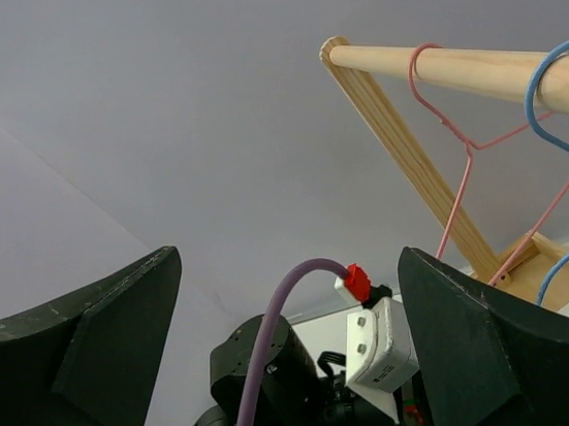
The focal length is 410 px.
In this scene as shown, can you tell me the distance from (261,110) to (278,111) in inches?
1.29

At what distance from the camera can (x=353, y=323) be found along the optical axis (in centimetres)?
26.1

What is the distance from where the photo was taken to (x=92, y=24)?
0.747m

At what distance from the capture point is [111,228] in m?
1.063

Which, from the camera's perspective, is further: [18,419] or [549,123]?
[549,123]

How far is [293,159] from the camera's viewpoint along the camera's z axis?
2.768 ft

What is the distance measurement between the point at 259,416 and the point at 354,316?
0.104 metres

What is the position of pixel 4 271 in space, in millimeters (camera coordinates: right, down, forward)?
(-573, 120, 835)

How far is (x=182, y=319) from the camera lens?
1.123 m

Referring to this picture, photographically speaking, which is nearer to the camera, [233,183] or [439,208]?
[439,208]

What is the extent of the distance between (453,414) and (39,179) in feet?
3.524

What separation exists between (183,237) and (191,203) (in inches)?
5.09

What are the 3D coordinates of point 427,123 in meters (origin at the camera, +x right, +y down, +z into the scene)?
(0.253, -0.160, 0.712)

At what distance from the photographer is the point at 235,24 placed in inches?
27.15

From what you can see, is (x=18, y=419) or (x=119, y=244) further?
(x=119, y=244)

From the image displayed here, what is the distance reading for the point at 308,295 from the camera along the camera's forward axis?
3.684ft

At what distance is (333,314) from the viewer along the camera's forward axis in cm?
107.6
